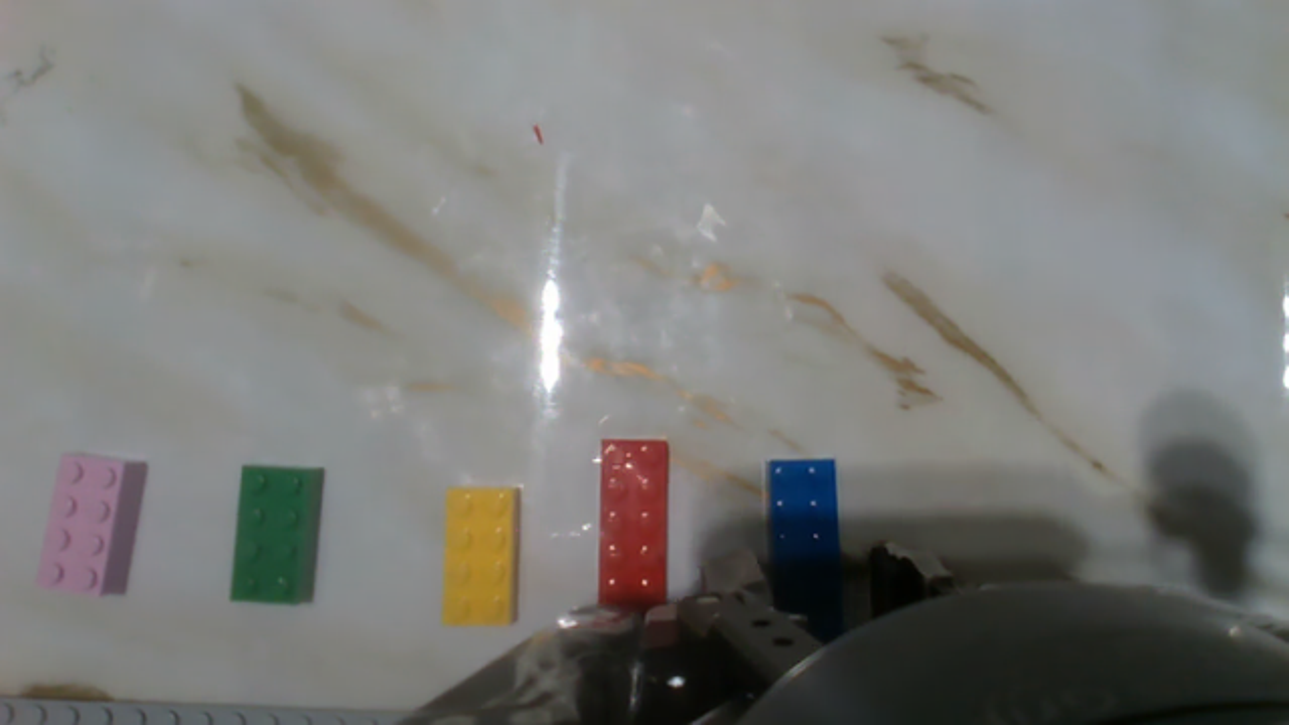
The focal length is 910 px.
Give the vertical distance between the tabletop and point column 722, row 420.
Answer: It's 0.0 centimeters up.
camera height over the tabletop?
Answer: The camera is at 22.7 centimeters.
